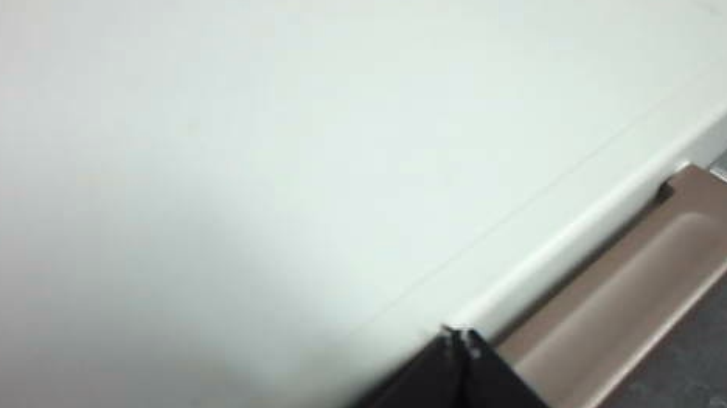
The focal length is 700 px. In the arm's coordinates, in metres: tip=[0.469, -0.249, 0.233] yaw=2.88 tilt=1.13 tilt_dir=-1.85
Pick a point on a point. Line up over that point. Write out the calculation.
Point: at (462, 343)
Going straight down, the gripper lands at: (465, 394)
Offset right in the image ≈ -0.001 m
Offset up in the image ≈ 0.004 m
Image right, in the arm's axes = (cos(yaw), sin(yaw)) = (cos(2.88), sin(2.88)) = (-0.966, 0.259)
Image up, in the arm's axes = (-sin(yaw), cos(yaw)) = (-0.259, -0.966)
Move = offset right × image right + offset up × image up = -0.001 × (-0.966, 0.259) + 0.004 × (-0.259, -0.966) = (0.000, -0.004) m
New position = tip + move = (0.469, -0.249) + (0.000, -0.004) = (0.469, -0.253) m
Distance to move = √(0.000² + (-0.004)²) = 0.004 m
Lined up before moving (within 0.02 m)? 0.004 < 0.02, so yes
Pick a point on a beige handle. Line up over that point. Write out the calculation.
Beige handle: at (636, 289)
Going straight down, the gripper lands at: (465, 394)
Offset right in the image ≈ 0.040 m
Offset up in the image ≈ 0.037 m
Image right, in the arm's axes = (cos(yaw), sin(yaw)) = (cos(2.88), sin(2.88)) = (-0.966, 0.259)
Image up, in the arm's axes = (-sin(yaw), cos(yaw)) = (-0.259, -0.966)
Move = offset right × image right + offset up × image up = 0.040 × (-0.966, 0.259) + 0.037 × (-0.259, -0.966) = (-0.048, -0.025) m
New position = tip + move = (0.469, -0.249) + (-0.048, -0.025) = (0.421, -0.274) m
Distance to move = √((-0.048)² + (-0.025)²) = 0.054 m
Lined up before moving (within 0.02 m)? 0.054 ≥ 0.02, so no
